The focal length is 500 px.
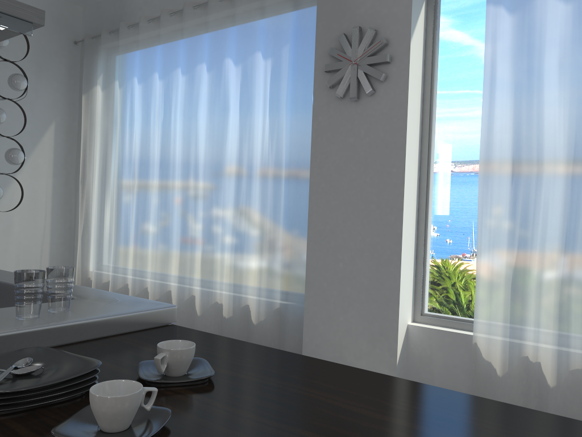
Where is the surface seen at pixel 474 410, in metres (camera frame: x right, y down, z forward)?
(0.34, 0.35, 0.92)

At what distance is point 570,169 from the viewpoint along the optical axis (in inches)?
109

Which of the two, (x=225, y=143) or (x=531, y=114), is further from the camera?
(x=225, y=143)

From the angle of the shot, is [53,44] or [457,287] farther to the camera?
[53,44]

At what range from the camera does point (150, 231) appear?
4.94 meters

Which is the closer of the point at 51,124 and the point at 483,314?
the point at 483,314

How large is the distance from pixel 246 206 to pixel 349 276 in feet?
3.80

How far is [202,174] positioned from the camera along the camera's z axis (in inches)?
175

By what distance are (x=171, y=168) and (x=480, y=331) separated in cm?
308

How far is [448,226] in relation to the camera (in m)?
3.40

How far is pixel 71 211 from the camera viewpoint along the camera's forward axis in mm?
5796

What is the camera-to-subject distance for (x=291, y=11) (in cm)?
401

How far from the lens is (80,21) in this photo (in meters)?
5.80

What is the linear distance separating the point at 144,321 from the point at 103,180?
14.0 feet

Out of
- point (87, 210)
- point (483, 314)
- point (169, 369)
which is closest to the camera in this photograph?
point (169, 369)

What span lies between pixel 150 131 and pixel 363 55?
244 cm

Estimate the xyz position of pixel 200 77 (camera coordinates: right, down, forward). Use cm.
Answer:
(-83, -129, 459)

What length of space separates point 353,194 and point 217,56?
1.88 metres

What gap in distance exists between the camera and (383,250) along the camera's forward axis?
3376mm

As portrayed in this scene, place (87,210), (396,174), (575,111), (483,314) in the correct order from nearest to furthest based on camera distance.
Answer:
1. (575,111)
2. (483,314)
3. (396,174)
4. (87,210)

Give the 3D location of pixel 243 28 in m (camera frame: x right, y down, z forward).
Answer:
(-0.40, -1.59, 4.22)

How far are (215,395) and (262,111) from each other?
3.36 meters

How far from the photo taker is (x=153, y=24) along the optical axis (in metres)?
4.98
